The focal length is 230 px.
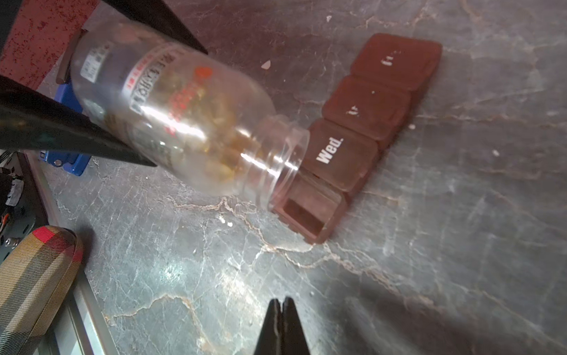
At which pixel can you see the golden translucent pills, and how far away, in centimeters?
(202, 139), 7.8 centimeters

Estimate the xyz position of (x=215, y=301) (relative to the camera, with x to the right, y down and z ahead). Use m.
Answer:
(-0.043, 0.074, 0.143)

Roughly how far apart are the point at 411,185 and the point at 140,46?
0.136 m

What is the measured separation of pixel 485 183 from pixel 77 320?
0.979ft

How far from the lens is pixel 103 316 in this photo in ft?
0.578

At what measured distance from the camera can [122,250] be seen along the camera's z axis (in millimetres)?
193

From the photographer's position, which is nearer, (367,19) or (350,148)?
(350,148)

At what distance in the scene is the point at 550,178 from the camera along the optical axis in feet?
0.334

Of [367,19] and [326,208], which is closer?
[326,208]

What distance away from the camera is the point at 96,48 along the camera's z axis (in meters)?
0.086

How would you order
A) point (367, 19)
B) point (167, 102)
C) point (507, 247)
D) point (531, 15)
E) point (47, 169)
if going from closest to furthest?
point (167, 102) → point (507, 247) → point (531, 15) → point (367, 19) → point (47, 169)

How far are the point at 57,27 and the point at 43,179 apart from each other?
0.376 meters

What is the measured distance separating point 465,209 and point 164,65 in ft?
0.462

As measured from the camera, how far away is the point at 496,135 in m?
0.115

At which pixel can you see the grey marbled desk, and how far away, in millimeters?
[450,267], 104 millimeters

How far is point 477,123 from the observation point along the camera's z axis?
0.394ft

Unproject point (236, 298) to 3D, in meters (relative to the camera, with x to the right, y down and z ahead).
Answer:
(-0.029, 0.069, 0.138)

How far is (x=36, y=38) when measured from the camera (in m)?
0.458

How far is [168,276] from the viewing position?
0.539ft
